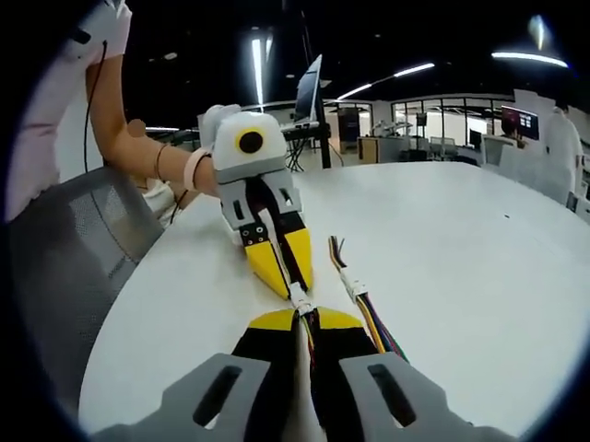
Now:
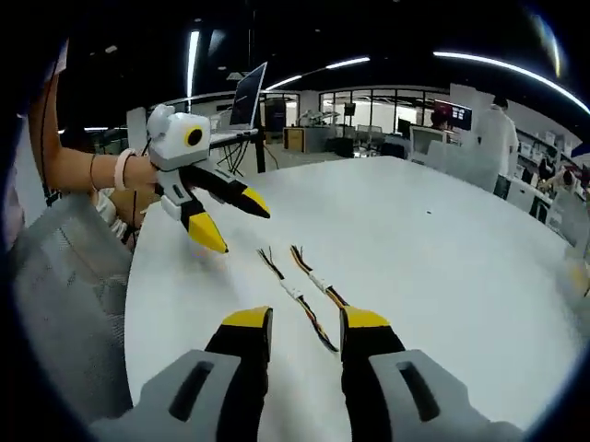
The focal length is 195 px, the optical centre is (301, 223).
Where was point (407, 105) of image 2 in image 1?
[477, 116]
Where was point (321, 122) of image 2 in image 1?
[394, 133]
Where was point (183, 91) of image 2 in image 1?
[254, 98]
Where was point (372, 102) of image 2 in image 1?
[443, 113]
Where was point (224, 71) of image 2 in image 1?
[293, 79]
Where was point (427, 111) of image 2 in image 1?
[496, 122]
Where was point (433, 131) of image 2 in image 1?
[503, 139]
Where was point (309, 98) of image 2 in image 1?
[381, 108]
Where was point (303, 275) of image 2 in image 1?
[336, 272]
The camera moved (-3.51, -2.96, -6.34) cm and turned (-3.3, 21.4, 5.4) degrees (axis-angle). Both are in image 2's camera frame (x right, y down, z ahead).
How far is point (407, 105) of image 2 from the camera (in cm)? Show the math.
Match in image 1: (477, 116)
Lens distortion: too large to triangulate
Depth ≈ 431.8 cm
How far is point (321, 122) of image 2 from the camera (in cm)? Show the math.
Match in image 1: (394, 133)
Lens distortion: too large to triangulate
Depth ≈ 495.7 cm
